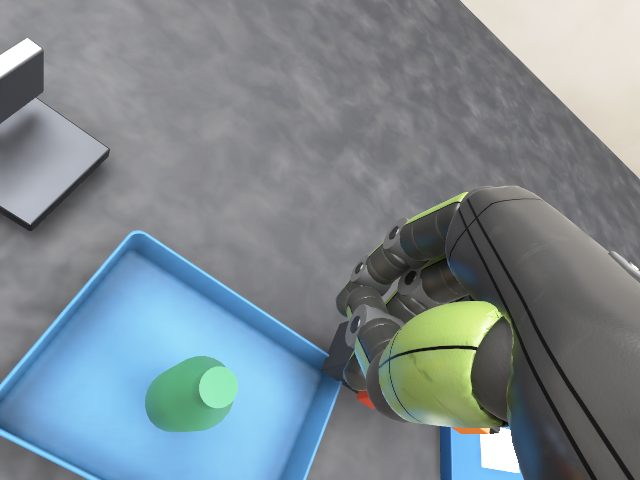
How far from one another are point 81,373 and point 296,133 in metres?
0.343

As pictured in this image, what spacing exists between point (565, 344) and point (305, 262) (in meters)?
0.403

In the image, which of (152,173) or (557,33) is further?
(557,33)

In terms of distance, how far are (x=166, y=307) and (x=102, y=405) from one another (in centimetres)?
8.8

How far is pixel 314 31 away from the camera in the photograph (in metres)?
0.624

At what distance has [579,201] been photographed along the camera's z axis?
84.1cm

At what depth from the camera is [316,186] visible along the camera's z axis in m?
0.522

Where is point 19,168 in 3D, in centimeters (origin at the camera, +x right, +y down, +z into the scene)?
(-23.4, -5.6, 34.3)

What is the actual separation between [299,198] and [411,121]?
0.262m

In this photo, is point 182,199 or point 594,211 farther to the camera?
point 594,211

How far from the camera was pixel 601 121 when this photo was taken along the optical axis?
70.29 inches

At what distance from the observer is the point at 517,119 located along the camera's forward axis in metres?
0.834

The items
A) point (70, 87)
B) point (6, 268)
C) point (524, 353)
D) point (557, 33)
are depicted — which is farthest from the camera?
point (557, 33)

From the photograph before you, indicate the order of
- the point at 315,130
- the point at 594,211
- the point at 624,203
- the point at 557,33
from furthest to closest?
1. the point at 557,33
2. the point at 624,203
3. the point at 594,211
4. the point at 315,130

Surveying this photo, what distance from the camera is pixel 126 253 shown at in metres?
0.376

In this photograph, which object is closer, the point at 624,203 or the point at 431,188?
the point at 431,188

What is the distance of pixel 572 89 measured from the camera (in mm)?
1736

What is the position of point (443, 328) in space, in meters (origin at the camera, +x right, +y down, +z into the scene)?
(0.028, 0.020, 0.100)

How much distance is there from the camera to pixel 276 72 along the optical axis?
557 mm

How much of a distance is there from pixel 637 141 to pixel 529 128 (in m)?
1.310

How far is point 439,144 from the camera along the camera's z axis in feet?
2.225

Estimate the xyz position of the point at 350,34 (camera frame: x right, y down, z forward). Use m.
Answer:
(0.046, -0.310, 0.665)

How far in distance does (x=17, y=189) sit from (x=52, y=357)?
131mm
